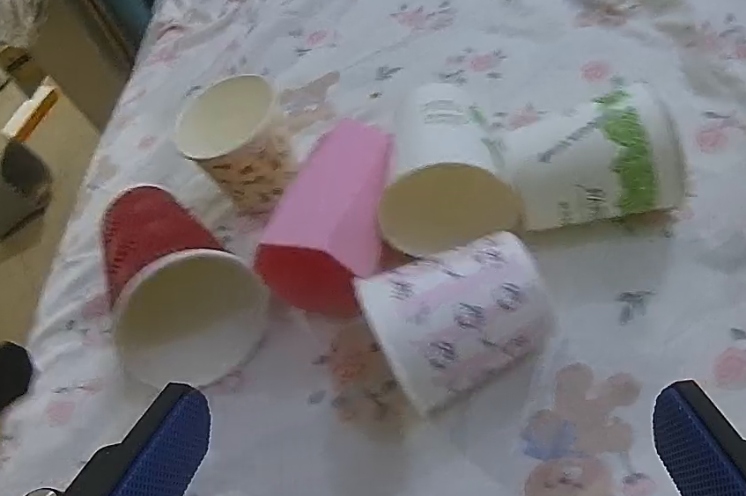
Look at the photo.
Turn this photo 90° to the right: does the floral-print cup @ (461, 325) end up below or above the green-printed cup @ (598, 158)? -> above
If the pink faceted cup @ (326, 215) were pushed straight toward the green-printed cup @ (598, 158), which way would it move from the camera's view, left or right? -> right
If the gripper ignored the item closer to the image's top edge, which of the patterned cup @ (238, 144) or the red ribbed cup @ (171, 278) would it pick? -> the red ribbed cup
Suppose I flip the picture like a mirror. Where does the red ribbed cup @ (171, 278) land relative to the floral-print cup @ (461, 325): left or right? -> right
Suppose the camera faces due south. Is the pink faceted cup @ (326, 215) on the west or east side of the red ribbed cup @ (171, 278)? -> west
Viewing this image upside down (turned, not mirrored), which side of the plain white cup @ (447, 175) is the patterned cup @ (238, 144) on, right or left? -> right
